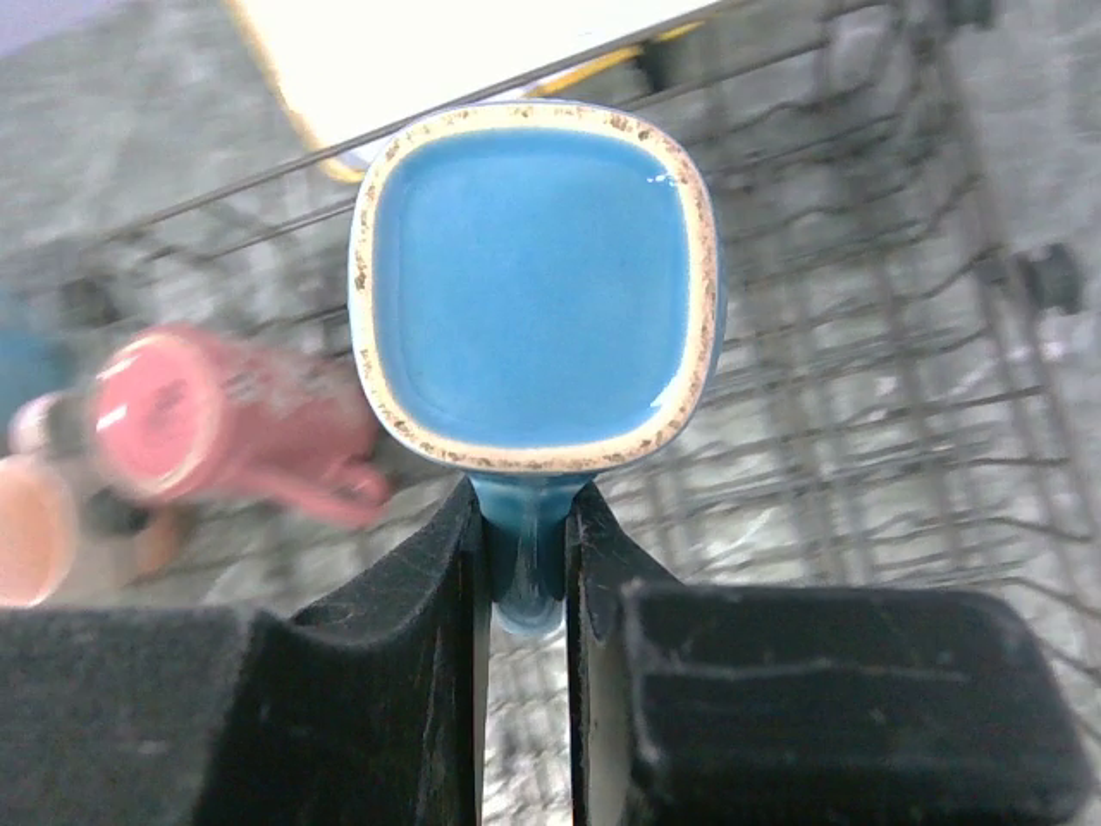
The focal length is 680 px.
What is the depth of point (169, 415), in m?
0.317
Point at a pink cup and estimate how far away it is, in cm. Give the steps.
Pixel: (200, 413)
Edge pixels: (234, 495), (253, 345)
Apparent size = √((253 − 234)² + (495 − 345)²) = 151 px
Actual size ≈ 7.4 cm
Distance from the camera = focal length × actual size ÷ apparent size = 680 × 7.4 ÷ 151 = 33.3 cm
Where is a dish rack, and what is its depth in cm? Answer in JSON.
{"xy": [878, 437], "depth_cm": 35.1}
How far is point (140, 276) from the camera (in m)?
0.479
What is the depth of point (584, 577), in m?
0.088
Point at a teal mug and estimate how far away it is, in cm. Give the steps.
Pixel: (537, 296)
Edge pixels: (358, 366), (713, 366)
Apparent size = 713 − 358 = 355 px
Actual size ≈ 5.0 cm
Distance from the camera = focal length × actual size ÷ apparent size = 680 × 5.0 ÷ 355 = 9.6 cm
